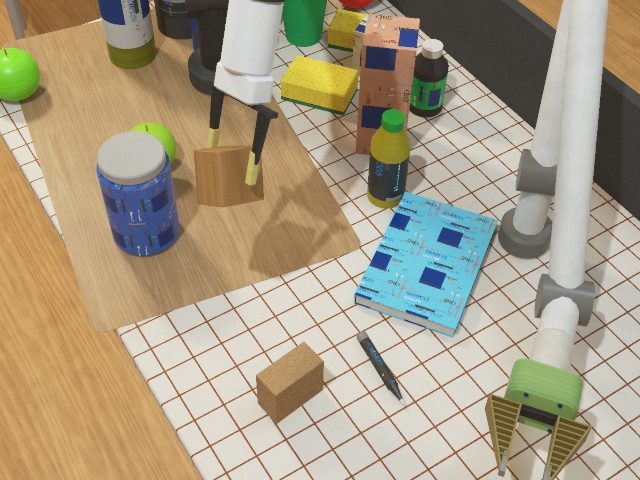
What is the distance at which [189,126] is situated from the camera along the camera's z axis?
1341 millimetres

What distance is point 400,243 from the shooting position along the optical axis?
1176mm

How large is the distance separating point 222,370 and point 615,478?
462 mm

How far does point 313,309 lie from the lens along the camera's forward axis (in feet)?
3.700

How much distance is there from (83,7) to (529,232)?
2298 mm

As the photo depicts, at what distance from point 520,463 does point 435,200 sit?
1.320 ft

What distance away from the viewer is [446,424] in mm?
1026

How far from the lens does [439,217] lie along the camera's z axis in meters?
1.206

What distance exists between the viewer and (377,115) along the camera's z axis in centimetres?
124.8

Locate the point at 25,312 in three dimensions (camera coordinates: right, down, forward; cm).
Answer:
(-73.0, 18.0, 221.8)

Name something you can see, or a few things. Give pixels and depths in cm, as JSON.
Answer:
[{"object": "box", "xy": [290, 382], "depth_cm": 98.5}, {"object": "block", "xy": [226, 176], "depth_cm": 93.7}]

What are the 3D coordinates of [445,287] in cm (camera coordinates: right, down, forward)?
(15.8, 6.0, 113.0)

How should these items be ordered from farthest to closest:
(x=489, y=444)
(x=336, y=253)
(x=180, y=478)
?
1. (x=180, y=478)
2. (x=336, y=253)
3. (x=489, y=444)

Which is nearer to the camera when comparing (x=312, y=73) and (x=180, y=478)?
(x=312, y=73)

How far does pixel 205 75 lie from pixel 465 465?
708mm

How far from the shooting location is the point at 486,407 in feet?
2.986

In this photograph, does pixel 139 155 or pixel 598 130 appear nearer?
pixel 139 155

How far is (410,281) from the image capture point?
3.724 ft
